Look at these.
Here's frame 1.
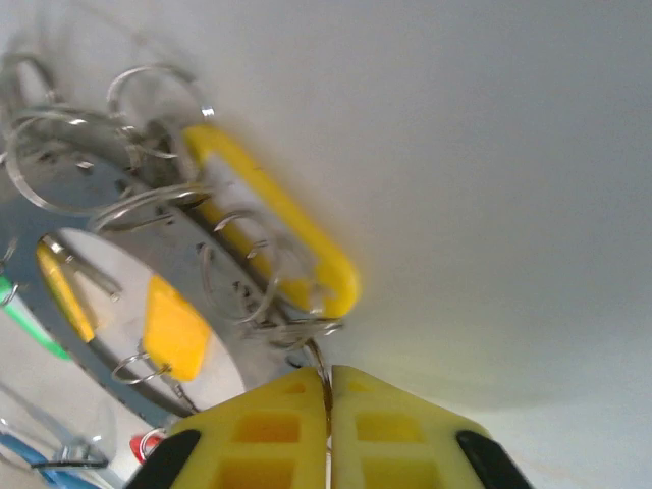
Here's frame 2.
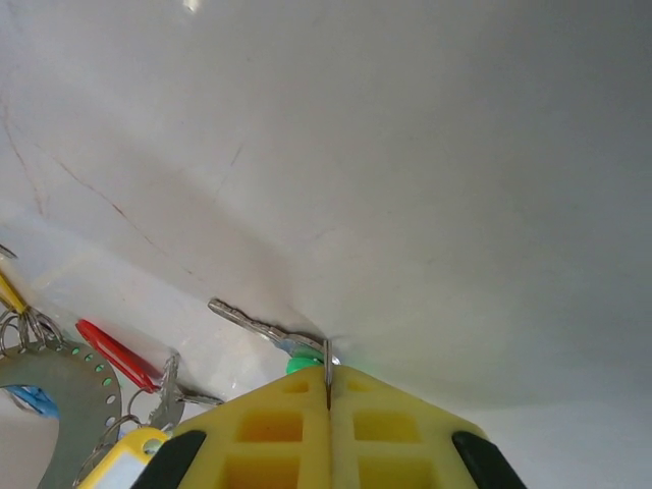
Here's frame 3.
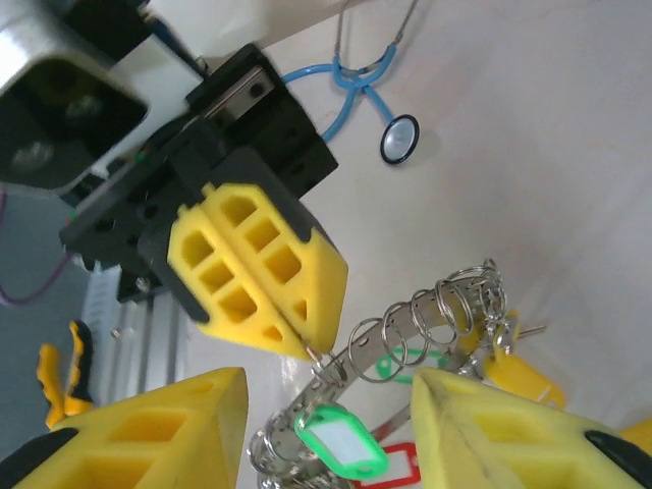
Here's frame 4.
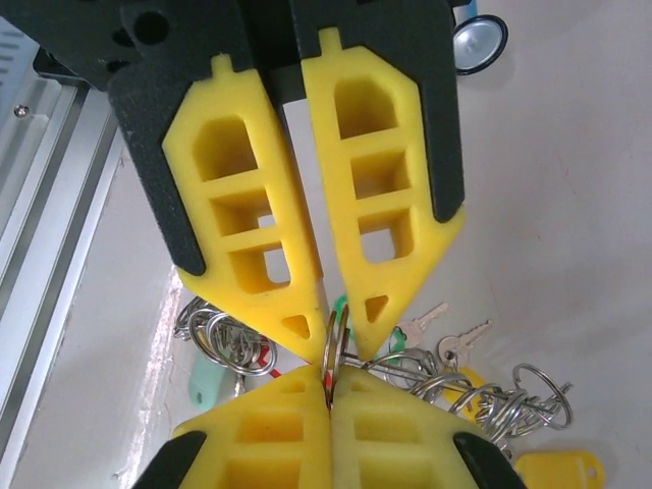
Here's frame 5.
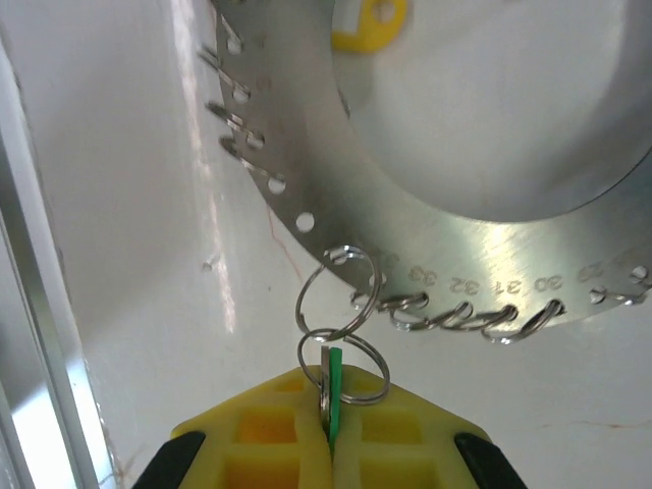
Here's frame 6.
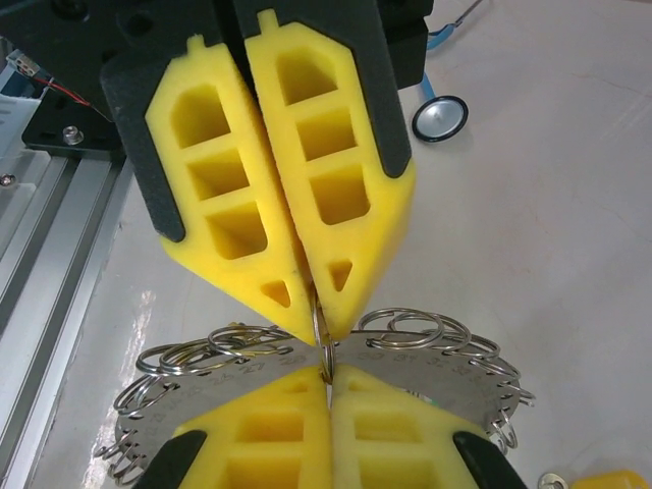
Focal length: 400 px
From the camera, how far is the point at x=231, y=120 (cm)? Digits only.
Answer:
7.8
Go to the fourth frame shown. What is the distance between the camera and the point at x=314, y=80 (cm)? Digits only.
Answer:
7.0
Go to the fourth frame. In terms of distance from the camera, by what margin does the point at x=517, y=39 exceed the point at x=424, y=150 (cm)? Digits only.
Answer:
22.4
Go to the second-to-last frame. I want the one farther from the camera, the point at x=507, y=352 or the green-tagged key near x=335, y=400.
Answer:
point at x=507, y=352
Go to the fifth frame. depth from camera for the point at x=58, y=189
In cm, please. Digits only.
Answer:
13.4
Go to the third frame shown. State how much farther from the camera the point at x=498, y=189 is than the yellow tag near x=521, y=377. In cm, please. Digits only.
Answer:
7.6
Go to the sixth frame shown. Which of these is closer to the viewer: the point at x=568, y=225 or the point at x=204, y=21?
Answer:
point at x=204, y=21
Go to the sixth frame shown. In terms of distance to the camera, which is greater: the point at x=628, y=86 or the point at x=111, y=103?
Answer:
point at x=628, y=86
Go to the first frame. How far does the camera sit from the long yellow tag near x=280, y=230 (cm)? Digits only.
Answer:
7.9
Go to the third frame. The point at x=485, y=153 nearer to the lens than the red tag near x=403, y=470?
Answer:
No.
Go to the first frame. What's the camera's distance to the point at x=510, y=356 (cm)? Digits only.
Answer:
7.4
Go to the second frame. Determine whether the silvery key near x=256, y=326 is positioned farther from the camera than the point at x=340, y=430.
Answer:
Yes.
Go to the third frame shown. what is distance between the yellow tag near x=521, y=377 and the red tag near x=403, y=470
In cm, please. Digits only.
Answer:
9.0
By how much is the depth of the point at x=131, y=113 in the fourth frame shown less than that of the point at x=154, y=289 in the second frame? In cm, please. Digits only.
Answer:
5.2
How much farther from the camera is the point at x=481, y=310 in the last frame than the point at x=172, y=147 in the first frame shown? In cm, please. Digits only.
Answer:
17.7
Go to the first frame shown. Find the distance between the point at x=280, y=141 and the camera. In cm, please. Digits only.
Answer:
7.2
